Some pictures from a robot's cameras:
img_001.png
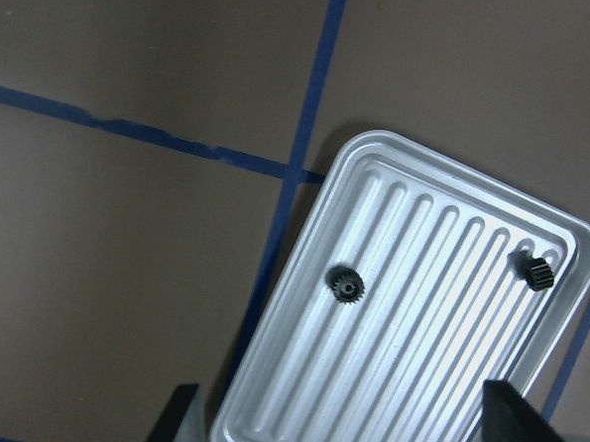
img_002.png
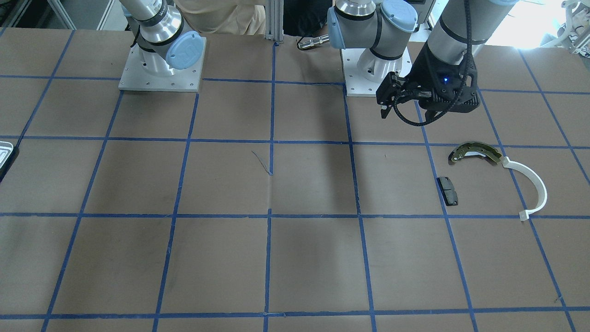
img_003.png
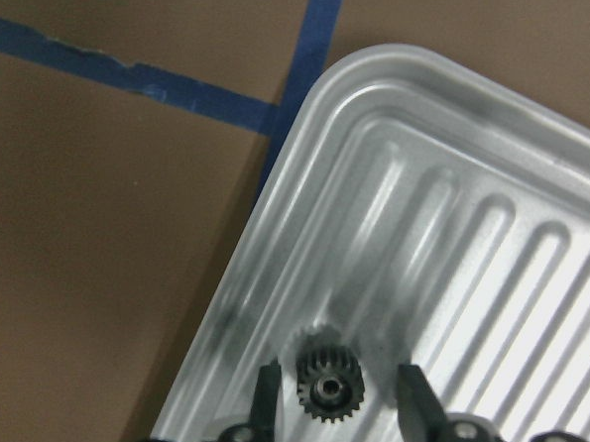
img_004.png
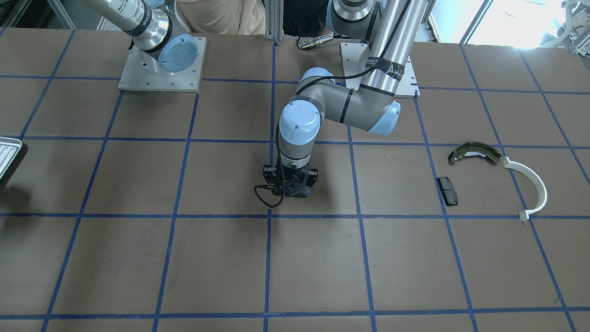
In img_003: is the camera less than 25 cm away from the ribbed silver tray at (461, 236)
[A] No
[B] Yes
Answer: [B]
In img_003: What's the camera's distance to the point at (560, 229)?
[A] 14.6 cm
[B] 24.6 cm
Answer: [A]
